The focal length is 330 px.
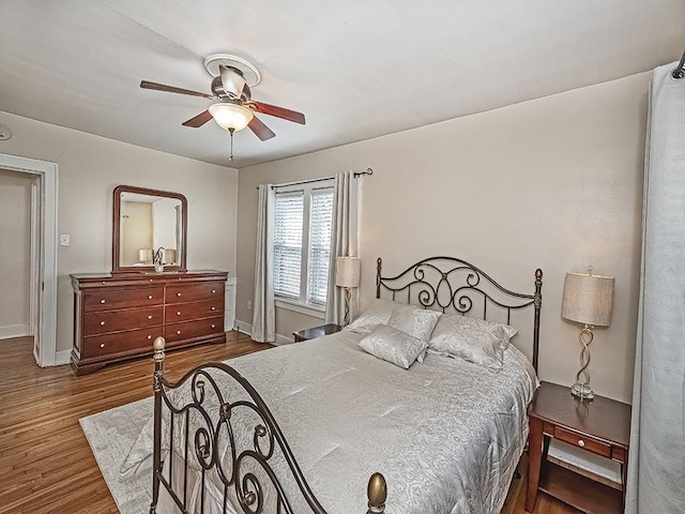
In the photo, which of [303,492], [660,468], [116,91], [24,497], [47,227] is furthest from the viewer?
[47,227]

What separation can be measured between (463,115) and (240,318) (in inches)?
174

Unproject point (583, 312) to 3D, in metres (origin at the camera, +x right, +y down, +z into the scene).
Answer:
(1.53, 0.35, 2.09)

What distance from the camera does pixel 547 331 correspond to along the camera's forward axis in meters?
2.48

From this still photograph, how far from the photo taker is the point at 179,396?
6.12ft

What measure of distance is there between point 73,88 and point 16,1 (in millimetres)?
1096

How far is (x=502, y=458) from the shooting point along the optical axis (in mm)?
1720

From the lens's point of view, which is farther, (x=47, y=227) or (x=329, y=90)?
(x=47, y=227)

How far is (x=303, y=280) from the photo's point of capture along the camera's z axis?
14.6 feet

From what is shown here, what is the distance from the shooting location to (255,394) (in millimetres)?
1229

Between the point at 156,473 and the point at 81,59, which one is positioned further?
the point at 81,59

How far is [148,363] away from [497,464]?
3.91m

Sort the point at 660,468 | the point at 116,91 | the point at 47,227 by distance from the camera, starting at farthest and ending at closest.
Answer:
the point at 47,227, the point at 116,91, the point at 660,468

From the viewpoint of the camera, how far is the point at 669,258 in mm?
1591

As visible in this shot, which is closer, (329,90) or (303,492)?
(303,492)

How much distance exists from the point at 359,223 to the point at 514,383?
2.21m

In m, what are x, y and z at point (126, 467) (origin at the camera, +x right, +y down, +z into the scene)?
(-1.34, 1.31, 2.05)

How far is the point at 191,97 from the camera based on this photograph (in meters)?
2.72

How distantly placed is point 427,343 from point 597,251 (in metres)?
1.34

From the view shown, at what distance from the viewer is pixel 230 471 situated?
139 cm

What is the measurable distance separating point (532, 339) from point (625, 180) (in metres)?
1.27

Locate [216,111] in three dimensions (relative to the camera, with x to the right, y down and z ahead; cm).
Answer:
(-80, -93, 211)

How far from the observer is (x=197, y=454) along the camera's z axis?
4.96ft
